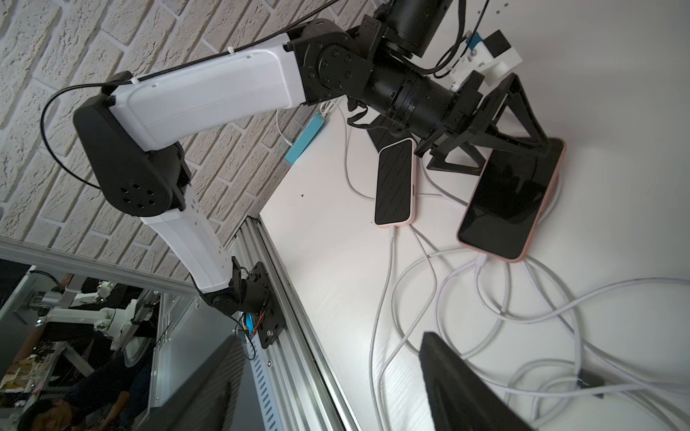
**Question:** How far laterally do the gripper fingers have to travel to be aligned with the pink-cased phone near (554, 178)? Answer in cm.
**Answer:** Should be 25.8 cm right.

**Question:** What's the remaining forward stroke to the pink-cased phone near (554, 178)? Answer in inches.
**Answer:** About 8.3 in, forward only.

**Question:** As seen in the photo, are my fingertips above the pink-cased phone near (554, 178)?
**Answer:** No.

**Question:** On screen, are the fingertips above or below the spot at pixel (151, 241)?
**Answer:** In the shot, the fingertips are below the spot at pixel (151, 241).

